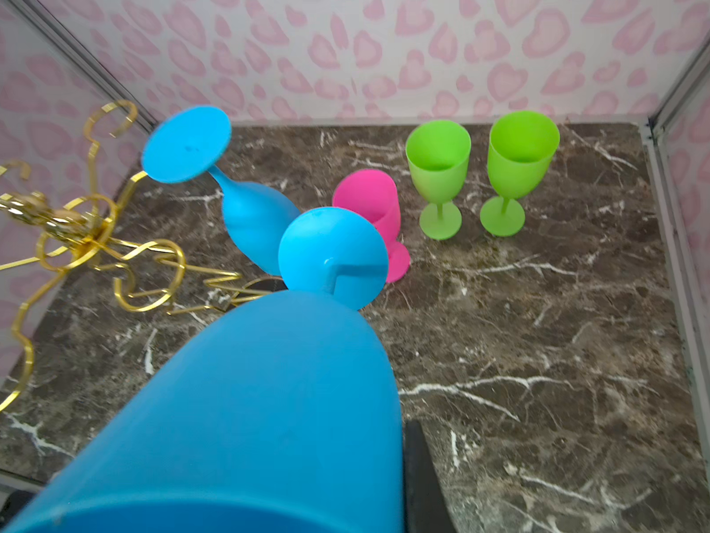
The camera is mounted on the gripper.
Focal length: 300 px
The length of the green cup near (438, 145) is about 18.4 centimeters.
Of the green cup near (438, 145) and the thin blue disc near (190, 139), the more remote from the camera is the green cup.
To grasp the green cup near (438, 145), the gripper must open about 7.1 centimeters.
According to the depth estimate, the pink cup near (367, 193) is 40.9 centimeters from the camera.
